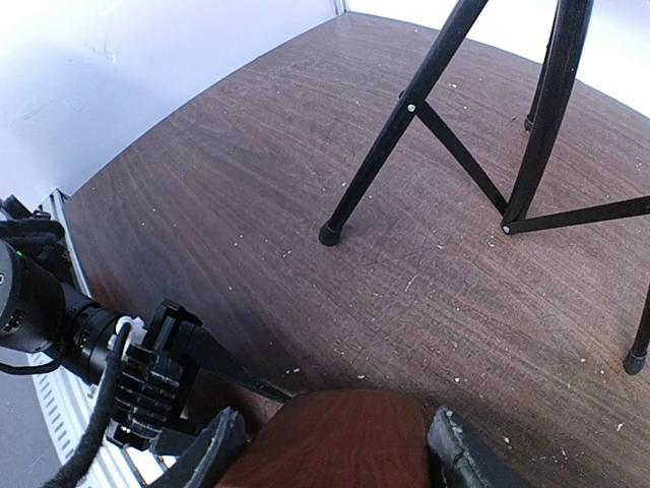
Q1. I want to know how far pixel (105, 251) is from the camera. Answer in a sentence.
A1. In camera coordinates, pixel (105, 251) has a depth of 36.9 centimetres.

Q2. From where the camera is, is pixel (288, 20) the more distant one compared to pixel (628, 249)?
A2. yep

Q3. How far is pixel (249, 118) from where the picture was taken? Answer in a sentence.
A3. The distance between the lens and pixel (249, 118) is 46.1 centimetres.

